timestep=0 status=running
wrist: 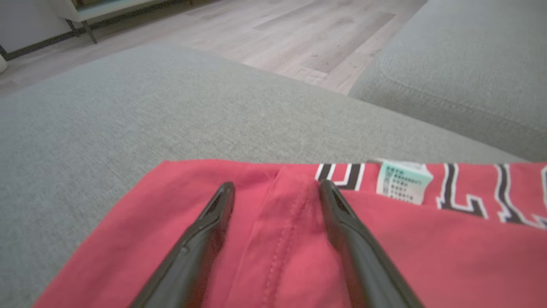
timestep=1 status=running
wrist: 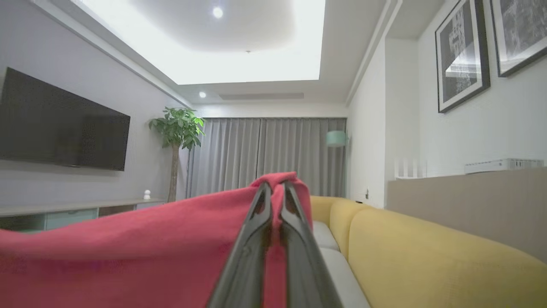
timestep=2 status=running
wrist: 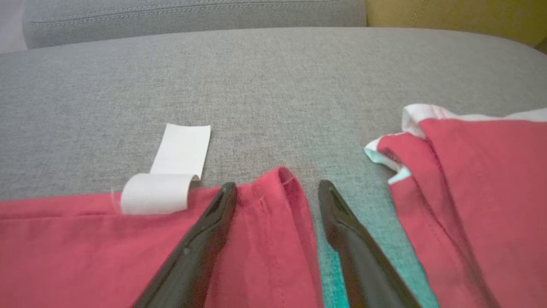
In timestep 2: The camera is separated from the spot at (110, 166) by 0.107 m.
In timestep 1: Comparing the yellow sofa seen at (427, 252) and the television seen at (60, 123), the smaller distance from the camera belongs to the yellow sofa.
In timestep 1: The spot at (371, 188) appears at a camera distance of 2.064 m.
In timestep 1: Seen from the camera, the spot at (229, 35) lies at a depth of 2.317 m.
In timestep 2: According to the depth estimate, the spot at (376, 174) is 0.110 m from the camera.
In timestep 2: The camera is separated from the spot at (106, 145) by 0.114 m.
